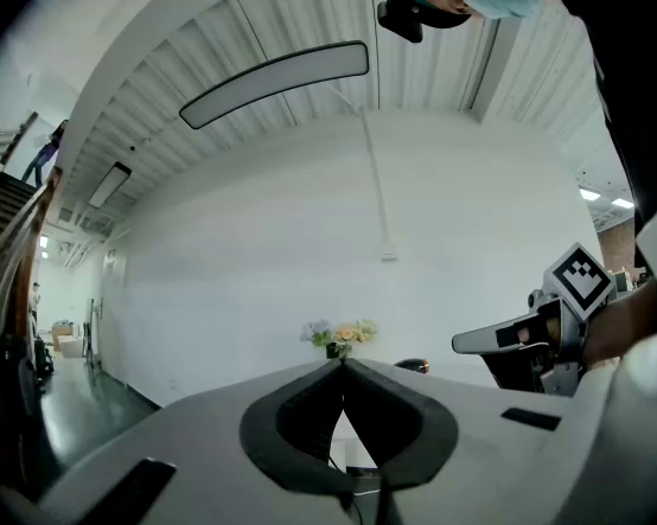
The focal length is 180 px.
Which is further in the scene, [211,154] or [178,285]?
[211,154]

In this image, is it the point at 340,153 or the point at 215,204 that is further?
the point at 215,204

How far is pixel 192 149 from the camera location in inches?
60.45

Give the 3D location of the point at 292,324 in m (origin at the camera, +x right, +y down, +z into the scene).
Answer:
(-0.216, 0.362, 1.013)

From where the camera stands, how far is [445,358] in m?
0.749

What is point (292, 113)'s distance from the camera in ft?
4.468

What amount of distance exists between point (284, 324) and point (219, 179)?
4.830ft

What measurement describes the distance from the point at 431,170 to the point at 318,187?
2.557 ft

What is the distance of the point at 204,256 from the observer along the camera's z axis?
1328 millimetres

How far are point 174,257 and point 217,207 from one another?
0.658m

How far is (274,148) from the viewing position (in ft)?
4.674

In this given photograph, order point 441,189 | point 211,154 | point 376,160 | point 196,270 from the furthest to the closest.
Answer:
point 211,154 > point 196,270 > point 376,160 > point 441,189

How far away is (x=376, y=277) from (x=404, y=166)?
31.38 inches

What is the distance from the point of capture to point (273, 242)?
46.45 inches

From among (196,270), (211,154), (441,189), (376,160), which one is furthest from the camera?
(211,154)

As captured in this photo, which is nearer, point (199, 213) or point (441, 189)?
point (441, 189)

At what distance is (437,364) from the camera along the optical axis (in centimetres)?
75.2

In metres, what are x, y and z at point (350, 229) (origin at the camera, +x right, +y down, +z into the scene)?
(0.131, -0.202, 1.067)

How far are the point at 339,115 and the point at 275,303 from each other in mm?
1655

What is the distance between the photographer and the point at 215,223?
137.7 centimetres

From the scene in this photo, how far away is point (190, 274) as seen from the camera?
1.336 m

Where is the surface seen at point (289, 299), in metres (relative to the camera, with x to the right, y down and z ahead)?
(-0.233, 0.220, 1.054)

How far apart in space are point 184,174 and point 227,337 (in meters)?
1.979
